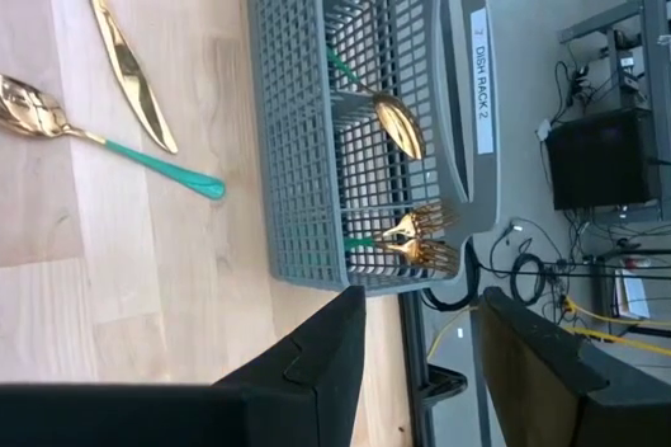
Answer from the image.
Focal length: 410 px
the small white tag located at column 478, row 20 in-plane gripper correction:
Right: 2.2 in, up: 3.7 in.
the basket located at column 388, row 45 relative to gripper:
Left: 0.3 in, up: 3.3 in, forward: 11.6 in.
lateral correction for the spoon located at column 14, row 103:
Left.
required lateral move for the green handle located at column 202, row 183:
Left.
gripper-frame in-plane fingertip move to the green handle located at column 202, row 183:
Left: 6.7 in, down: 1.2 in.
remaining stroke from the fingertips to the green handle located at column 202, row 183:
9.8 in.
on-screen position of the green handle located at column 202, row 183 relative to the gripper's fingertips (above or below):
Above.
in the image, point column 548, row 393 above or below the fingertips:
Below.
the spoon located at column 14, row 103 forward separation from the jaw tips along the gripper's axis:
7.2 in.
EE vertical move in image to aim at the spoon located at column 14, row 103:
Up.
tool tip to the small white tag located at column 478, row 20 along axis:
8.9 in.
